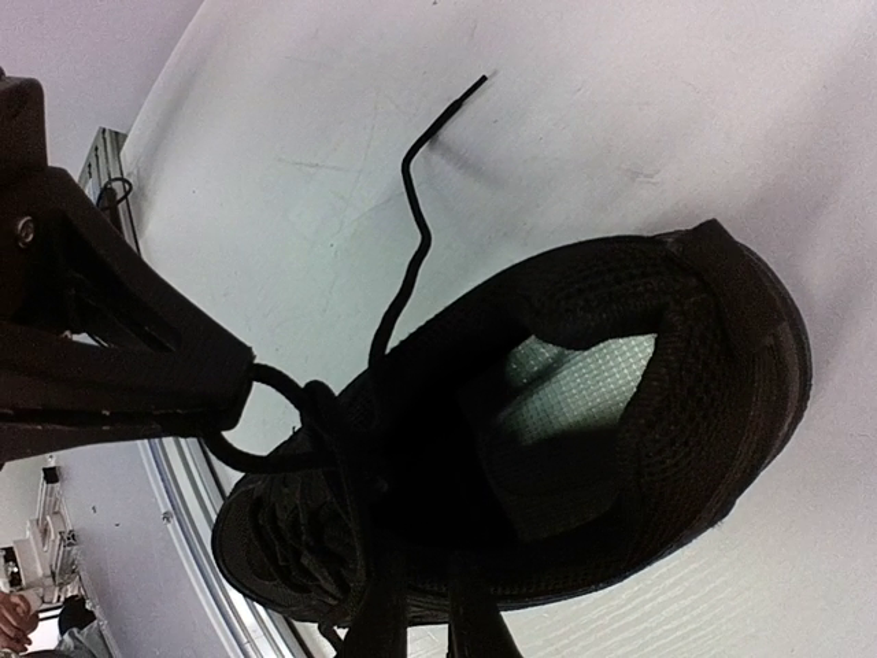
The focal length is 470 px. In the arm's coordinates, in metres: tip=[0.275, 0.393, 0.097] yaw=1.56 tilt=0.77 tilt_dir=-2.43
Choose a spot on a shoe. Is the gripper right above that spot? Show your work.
Shoe: at (585, 411)
Spot straight below the gripper: (566, 476)
Gap right in the picture ~ 0.019 m
Gap up in the picture ~ 0.031 m
Picture right, in the arm's axes = (cos(yaw), sin(yaw)) = (cos(1.56), sin(1.56)) = (0.011, 1.000)
Picture up, in the arm's axes = (-sin(yaw), cos(yaw)) = (-1.000, 0.011)
Move = gap right * picture right + gap up * picture up = 0.019 * (0.011, 1.000) + 0.031 * (-1.000, 0.011) = (-0.031, 0.019) m
Target = tip + move = (0.275, 0.393) + (-0.031, 0.019) = (0.244, 0.412) m
Distance to move = sqrt((-0.031)**2 + 0.019**2) = 0.036 m
Lined up (within 0.02 m)? 0.036 >= 0.02, so no
